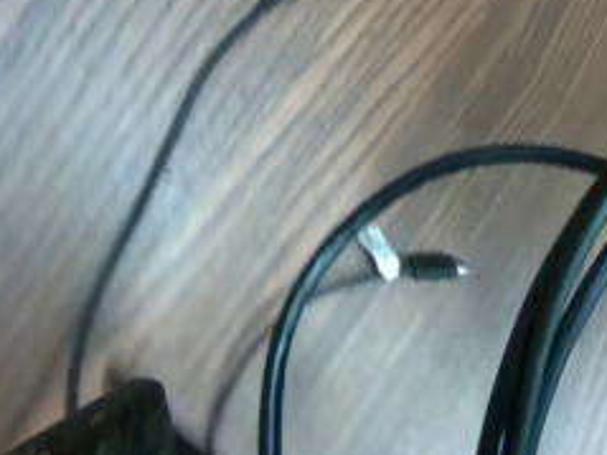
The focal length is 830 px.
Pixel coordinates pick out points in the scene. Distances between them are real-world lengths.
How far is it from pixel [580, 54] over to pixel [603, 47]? ~15 millimetres
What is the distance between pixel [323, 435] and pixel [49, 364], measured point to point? ~109 millimetres
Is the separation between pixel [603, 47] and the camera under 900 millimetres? yep
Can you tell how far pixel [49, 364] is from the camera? ~342 millimetres
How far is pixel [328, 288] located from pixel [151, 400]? ~267 millimetres
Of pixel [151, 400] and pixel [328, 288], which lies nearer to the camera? pixel [151, 400]
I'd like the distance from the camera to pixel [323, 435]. ~364 millimetres
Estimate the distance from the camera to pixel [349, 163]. ~367 millimetres
